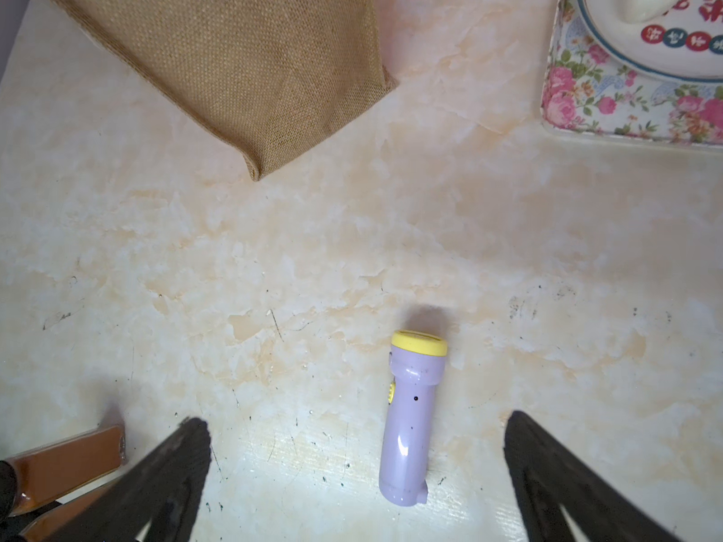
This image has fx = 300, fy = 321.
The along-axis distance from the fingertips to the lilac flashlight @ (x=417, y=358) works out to 11.8 cm.
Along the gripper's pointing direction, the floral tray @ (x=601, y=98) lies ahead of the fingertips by 24.9 cm.
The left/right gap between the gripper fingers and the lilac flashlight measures 4.6 cm to the right.
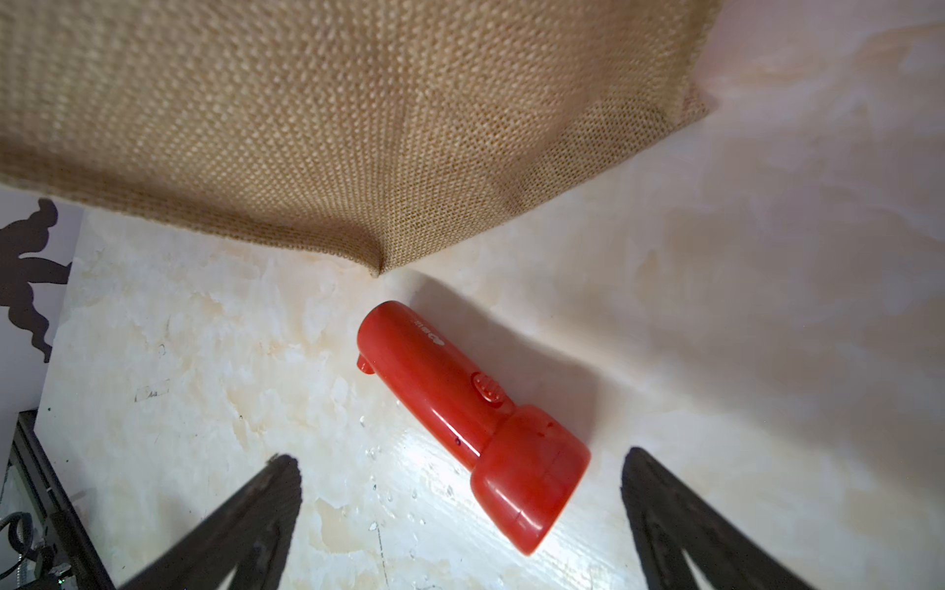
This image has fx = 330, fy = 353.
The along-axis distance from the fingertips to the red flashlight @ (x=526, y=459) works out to 2.1 cm.
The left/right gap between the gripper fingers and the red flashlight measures 2.4 cm to the right.
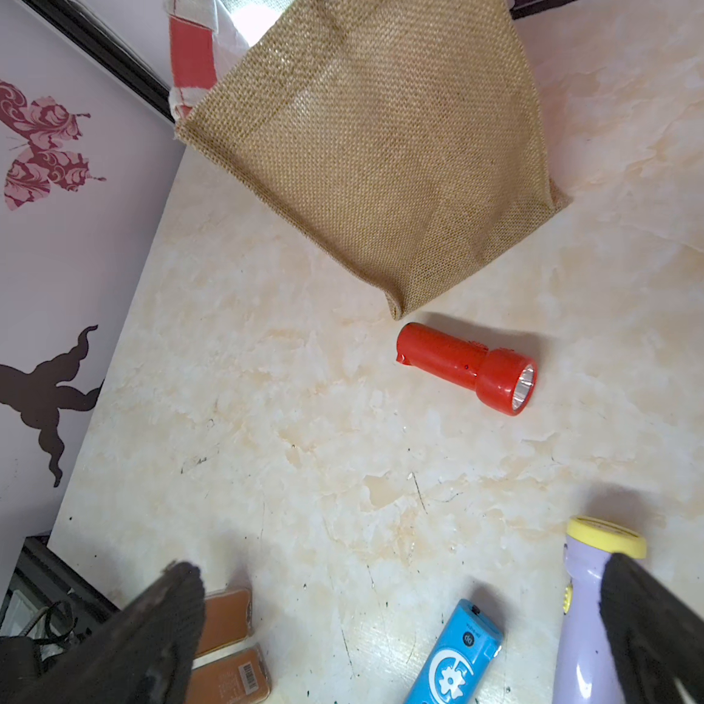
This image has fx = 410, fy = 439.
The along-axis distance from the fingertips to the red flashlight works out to 20.6 cm.
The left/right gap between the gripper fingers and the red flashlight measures 7.1 cm to the right.
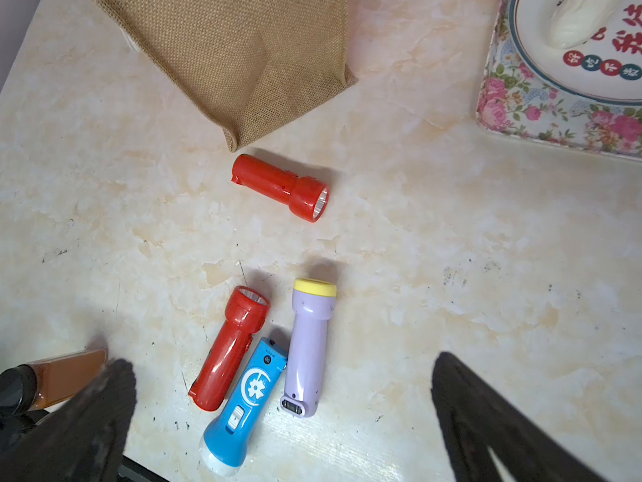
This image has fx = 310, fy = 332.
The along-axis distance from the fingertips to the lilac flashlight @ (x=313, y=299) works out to 17.3 cm.
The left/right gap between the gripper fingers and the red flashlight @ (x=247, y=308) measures 4.1 cm to the left.
